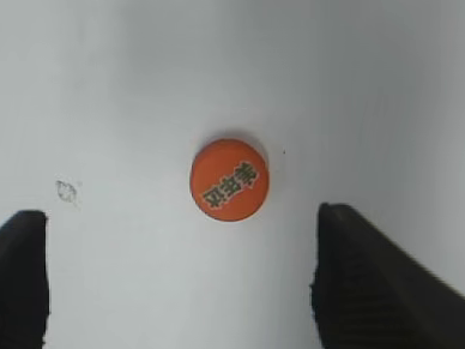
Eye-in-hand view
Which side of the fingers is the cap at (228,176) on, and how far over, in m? 0.018 m to the right
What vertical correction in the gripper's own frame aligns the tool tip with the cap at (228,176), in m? 0.031 m down
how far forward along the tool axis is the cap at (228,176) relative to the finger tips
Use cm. 8.7 cm
